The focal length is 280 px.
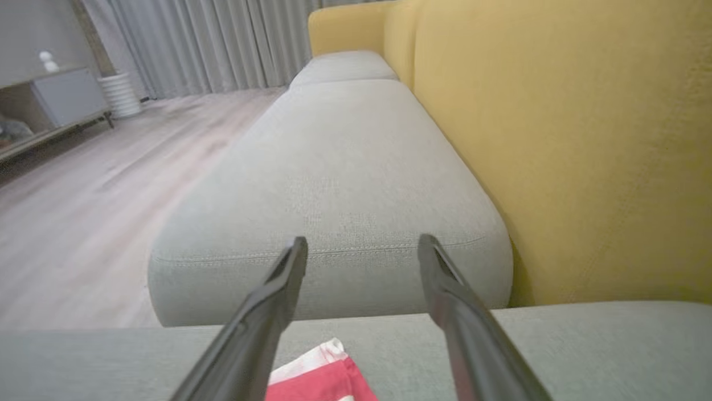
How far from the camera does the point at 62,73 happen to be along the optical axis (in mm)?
1942

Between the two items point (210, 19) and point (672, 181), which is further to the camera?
point (210, 19)

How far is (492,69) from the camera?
0.521 m

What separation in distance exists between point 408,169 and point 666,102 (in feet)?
1.066

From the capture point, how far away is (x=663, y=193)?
0.258 m

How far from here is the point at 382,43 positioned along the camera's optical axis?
7.361ft

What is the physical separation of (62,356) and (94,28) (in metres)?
3.324

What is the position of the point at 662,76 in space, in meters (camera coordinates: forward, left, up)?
(0.232, -0.264, 0.108)

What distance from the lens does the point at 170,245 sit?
0.407 metres

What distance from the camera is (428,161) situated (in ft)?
1.758

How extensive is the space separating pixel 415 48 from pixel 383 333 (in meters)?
1.190

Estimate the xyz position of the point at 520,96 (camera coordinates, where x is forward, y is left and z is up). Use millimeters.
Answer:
(431, -249, 158)

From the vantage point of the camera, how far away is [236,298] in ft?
1.254

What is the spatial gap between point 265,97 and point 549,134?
2.816 m

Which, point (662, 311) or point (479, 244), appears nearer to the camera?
point (662, 311)

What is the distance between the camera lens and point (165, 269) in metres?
0.391

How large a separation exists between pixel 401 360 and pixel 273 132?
2.083ft

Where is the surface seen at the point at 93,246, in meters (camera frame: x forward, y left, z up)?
(0.991, 0.960, -0.167)

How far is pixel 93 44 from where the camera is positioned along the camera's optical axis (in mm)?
2387

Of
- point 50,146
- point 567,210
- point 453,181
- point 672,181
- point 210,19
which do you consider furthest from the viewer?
point 210,19

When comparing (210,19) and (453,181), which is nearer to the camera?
(453,181)

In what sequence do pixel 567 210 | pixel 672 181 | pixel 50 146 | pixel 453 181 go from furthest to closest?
pixel 50 146 → pixel 453 181 → pixel 567 210 → pixel 672 181

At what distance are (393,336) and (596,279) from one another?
27.9 cm
